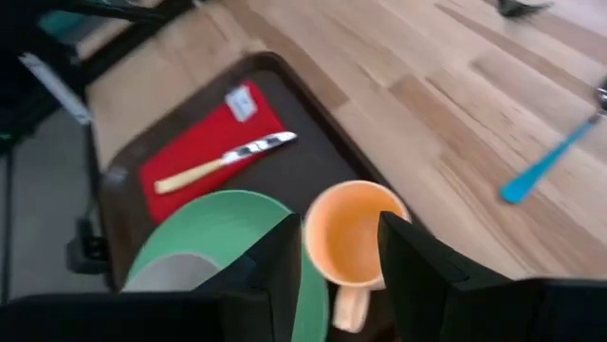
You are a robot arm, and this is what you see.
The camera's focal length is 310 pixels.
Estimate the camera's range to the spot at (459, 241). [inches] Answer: around 11.8 in
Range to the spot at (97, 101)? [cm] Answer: around 63.5 cm
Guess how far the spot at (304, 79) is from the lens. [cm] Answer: around 45.9 cm
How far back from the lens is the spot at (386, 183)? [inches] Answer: around 13.7 in
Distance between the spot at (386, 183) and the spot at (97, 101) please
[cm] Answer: around 62.1 cm
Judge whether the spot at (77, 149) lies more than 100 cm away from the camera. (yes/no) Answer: no
